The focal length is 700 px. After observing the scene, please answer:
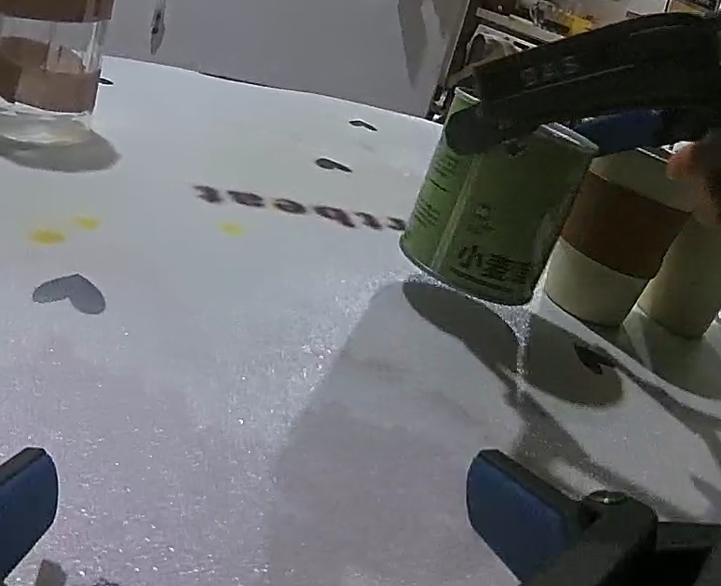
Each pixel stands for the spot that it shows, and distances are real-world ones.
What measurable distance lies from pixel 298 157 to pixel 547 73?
313mm

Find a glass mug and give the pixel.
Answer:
(44, 41)

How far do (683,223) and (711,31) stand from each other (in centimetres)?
21.1

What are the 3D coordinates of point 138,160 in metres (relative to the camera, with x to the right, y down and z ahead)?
(-0.133, -0.081, 0.401)

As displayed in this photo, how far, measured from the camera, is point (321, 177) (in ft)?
1.55

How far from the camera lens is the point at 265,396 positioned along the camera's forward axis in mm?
234

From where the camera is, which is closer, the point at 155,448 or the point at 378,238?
the point at 155,448

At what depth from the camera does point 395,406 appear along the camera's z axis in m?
0.25

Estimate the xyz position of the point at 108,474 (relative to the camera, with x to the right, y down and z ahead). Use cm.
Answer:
(-6.8, 5.0, 17.8)

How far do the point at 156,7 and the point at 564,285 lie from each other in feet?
3.44

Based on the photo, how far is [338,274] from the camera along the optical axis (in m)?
0.34

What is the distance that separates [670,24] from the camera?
175 mm

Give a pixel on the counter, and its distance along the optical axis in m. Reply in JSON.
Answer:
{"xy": [170, 361], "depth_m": 0.234}

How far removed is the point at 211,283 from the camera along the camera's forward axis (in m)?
0.29

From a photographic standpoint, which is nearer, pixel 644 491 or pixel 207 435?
pixel 207 435

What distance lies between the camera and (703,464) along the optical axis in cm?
28.4

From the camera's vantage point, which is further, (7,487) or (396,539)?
(396,539)

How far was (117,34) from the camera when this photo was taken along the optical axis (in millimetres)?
1161

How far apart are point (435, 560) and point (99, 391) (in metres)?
0.12
